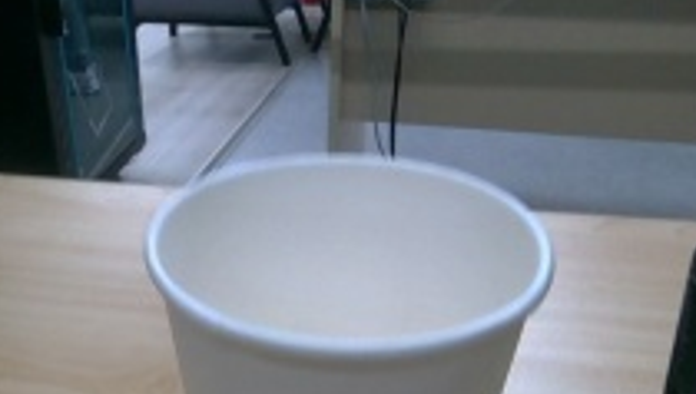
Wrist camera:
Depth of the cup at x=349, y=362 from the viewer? approximately 12.4cm
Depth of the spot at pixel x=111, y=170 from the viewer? approximately 187.0cm
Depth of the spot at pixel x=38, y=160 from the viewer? approximately 148.9cm
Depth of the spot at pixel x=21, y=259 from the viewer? approximately 35.6cm
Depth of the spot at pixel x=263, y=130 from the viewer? approximately 250.7cm
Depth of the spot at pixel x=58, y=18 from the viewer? approximately 145.9cm
